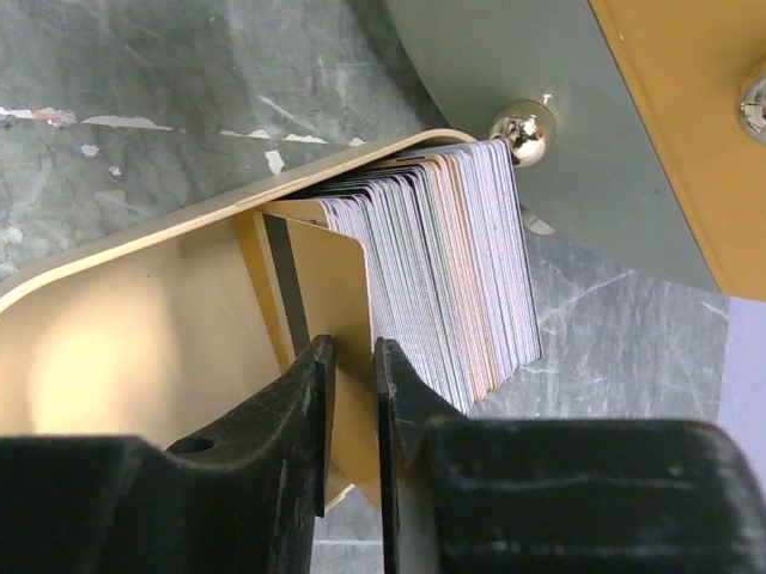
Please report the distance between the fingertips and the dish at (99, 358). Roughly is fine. Approximately 0.08 meters.
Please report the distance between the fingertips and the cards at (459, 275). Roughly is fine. Approximately 0.04 meters.
